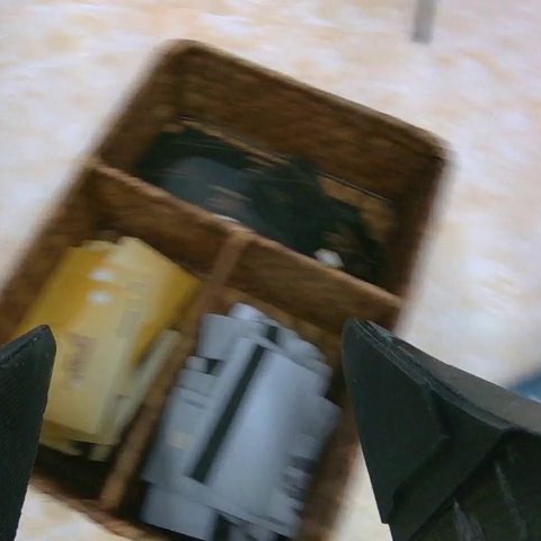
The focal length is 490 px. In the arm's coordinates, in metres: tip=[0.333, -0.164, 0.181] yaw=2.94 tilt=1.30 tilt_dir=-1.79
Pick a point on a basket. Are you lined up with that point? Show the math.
Basket: at (374, 157)
Going straight down, the gripper lands at: (187, 407)
Gap right in the picture ~ 0.119 m
Gap up in the picture ~ 0.157 m
Picture right, in the arm's axes = (cos(yaw), sin(yaw)) = (cos(2.94), sin(2.94)) = (-0.980, 0.200)
Picture up, in the arm's axes = (-sin(yaw), cos(yaw)) = (-0.200, -0.980)
Move = gap right * picture right + gap up * picture up = 0.119 * (-0.980, 0.200) + 0.157 * (-0.200, -0.980) = (-0.148, -0.130) m
New position = tip + move = (0.333, -0.164) + (-0.148, -0.130) = (0.185, -0.294) m
Length of the move = sqrt((-0.148)**2 + (-0.130)**2) = 0.197 m
Lined up (within 0.02 m)? 0.197 >= 0.02, so no
